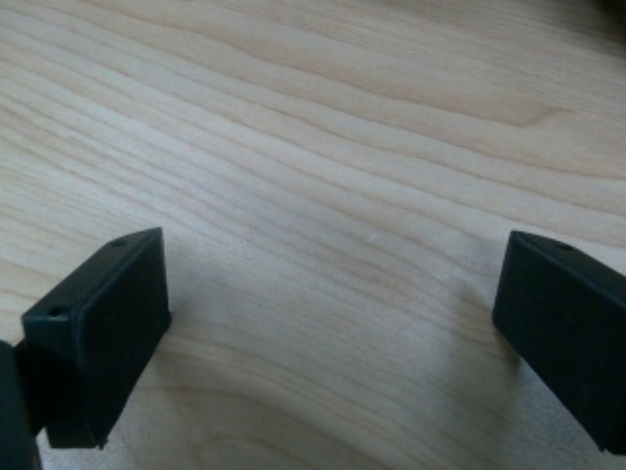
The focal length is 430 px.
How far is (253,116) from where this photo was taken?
133 millimetres

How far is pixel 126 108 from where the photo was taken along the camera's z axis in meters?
0.132

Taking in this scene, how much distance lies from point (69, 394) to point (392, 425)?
0.066 meters

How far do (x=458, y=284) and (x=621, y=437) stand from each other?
0.162ft

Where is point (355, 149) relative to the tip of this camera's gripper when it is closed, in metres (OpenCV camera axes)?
(0.010, -0.032, 0.016)

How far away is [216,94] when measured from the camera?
0.447 ft

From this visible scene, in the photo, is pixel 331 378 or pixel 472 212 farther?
pixel 472 212

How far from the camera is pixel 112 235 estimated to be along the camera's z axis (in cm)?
11.2

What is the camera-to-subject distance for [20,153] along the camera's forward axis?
12.3cm

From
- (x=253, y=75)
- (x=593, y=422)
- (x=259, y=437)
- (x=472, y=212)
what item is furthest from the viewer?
(x=253, y=75)

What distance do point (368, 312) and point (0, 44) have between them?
156 mm

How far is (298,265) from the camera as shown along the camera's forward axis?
4.35 inches

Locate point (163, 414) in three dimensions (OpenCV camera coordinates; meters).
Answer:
(-0.033, 0.040, 0.093)

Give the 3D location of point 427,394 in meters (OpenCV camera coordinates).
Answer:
(0.026, 0.036, 0.098)

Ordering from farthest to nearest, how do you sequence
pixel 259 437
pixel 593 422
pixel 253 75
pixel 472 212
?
1. pixel 253 75
2. pixel 472 212
3. pixel 259 437
4. pixel 593 422

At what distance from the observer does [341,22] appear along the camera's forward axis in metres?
0.155

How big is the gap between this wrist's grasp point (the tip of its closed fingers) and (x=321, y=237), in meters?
0.006

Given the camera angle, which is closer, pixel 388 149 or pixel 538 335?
pixel 538 335

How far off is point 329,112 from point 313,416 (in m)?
0.088

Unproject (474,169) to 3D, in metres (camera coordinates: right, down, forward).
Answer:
(0.047, -0.019, 0.127)

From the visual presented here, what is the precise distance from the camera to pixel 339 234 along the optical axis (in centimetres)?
11.5

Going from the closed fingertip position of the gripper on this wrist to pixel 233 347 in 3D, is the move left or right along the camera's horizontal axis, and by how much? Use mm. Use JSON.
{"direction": "left", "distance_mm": 21}

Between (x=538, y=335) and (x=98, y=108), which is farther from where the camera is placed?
(x=98, y=108)

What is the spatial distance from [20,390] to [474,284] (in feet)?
0.321

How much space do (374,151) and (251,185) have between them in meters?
0.038

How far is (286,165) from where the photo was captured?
0.125 m

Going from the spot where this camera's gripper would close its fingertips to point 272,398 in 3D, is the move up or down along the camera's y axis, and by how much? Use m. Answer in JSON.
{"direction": "down", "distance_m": 0.030}
